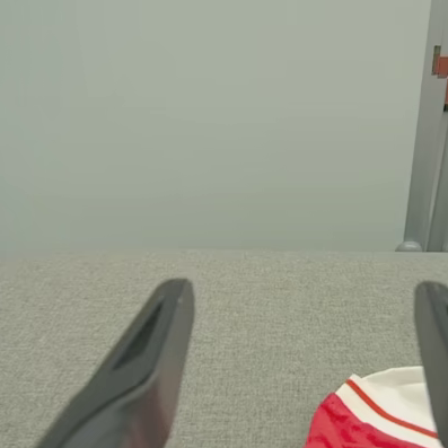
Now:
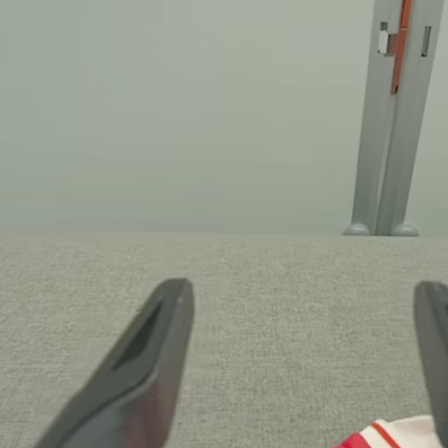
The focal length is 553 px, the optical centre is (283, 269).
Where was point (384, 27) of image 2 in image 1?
[437, 50]
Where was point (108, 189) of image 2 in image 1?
[171, 207]
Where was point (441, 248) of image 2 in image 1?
out of view
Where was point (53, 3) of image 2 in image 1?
[124, 35]
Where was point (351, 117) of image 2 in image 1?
[404, 137]
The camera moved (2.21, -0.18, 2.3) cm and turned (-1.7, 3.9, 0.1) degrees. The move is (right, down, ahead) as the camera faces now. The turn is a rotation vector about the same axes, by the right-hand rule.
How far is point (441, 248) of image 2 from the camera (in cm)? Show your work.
Same point in image 1: out of view, so can't triangulate
Depth ≈ 43.6 cm
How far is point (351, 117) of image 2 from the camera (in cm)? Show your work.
Same point in image 1: (404, 137)
Lens distortion: small
With the camera's turn undone = (404, 137) rotated by (1.7, -3.9, -0.1) degrees = (366, 121)
Shift in x = 366 - 351 = 15 px
Pixels from centre = 366 - 283 = 83 px
Depth = (focal length · move right - pixels from centre · move ahead) / shift = (553 · 2.21 - 83 · 2.3) / 15 = (1222.13 - 190.9) / 15 = 1031.23 / 15 = 68.7 cm
